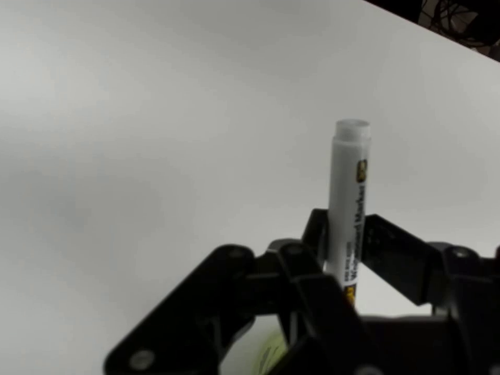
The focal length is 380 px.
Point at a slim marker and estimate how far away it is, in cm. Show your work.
Position in the image: (348, 198)
Opposite edges: (328, 209), (364, 211)
Apparent size = √((364 − 328)² + (211 − 209)²) = 36 px
Actual size ≈ 1.4 cm
Distance = focal length × actual size ÷ apparent size = 380 × 1.4 ÷ 36 = 14.8 cm
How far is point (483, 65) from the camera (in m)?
0.432
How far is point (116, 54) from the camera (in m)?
0.360
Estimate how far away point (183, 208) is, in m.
0.322
